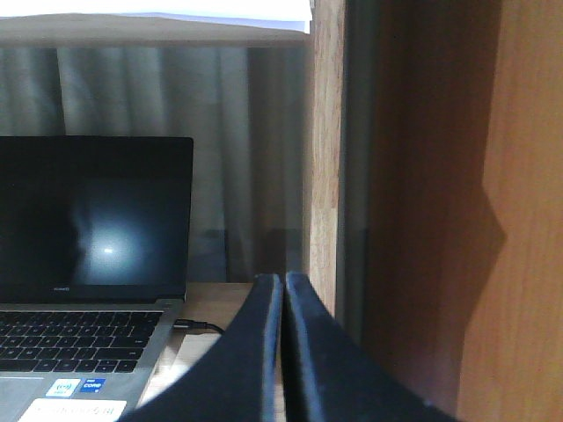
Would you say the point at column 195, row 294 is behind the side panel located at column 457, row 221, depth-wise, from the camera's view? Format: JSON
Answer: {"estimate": true}
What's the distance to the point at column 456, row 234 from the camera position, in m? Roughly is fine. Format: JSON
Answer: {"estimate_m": 0.46}
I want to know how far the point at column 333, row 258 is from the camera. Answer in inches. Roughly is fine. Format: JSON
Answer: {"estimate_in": 12}
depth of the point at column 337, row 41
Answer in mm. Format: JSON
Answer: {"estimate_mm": 273}
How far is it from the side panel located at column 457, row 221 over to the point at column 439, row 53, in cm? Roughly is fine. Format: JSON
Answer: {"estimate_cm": 19}
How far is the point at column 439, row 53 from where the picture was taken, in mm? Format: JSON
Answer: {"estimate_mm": 485}
